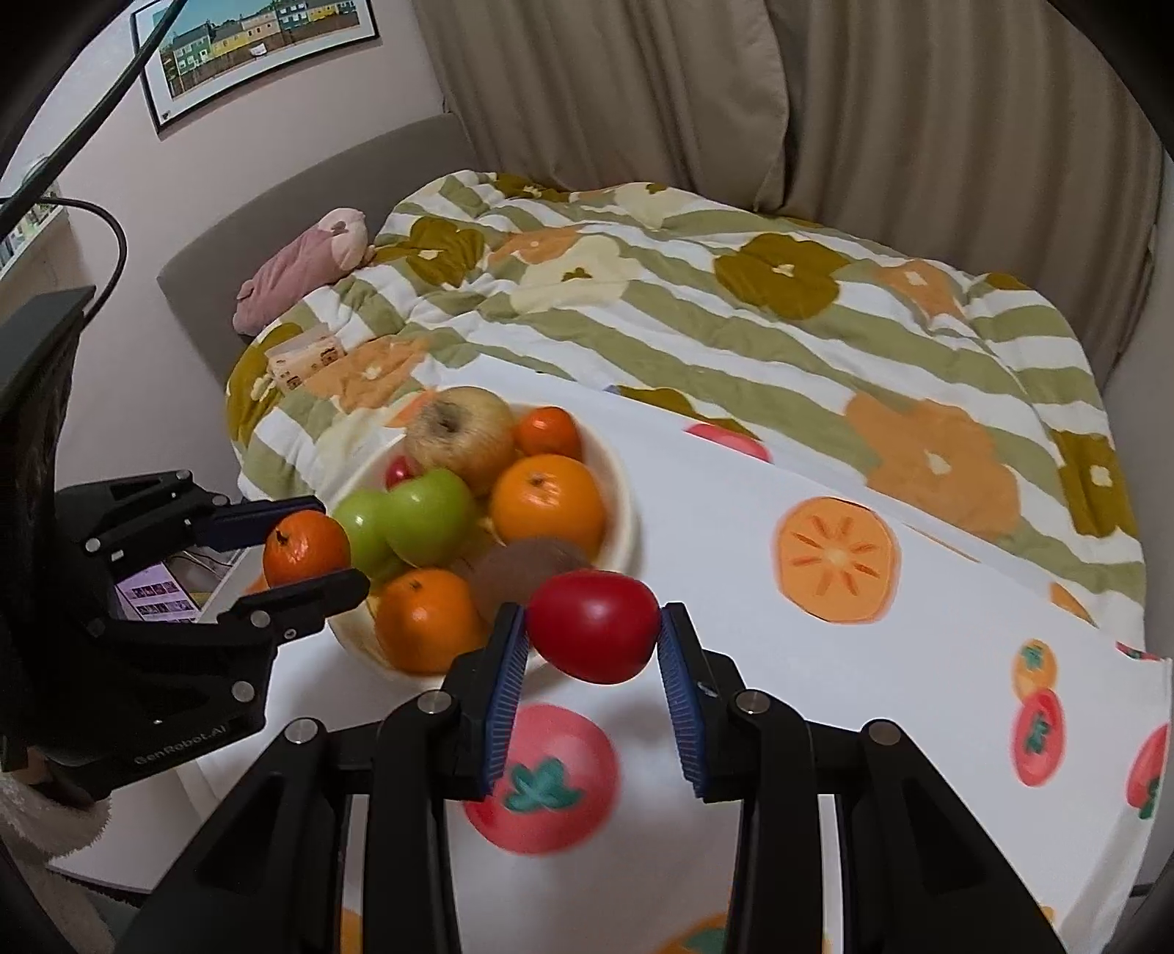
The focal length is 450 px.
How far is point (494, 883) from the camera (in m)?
0.160
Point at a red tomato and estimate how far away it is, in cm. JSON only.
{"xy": [552, 800], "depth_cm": 18.6}
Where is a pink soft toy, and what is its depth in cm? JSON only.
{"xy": [332, 246], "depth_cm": 77.5}
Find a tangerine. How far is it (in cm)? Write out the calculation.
Position in the image: (548, 494)
Edges: (492, 491), (605, 513)
Size in pixels = √((605 - 492)² + (513 - 491)²) = 115 px
Physical size ≈ 6.1 cm
Distance from the camera = focal length · physical size / size in pixels = 450 · 6.1 / 115 = 23.9 cm
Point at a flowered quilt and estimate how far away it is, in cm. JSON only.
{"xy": [935, 385], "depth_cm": 50.1}
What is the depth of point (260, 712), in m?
0.094
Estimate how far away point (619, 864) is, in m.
0.162
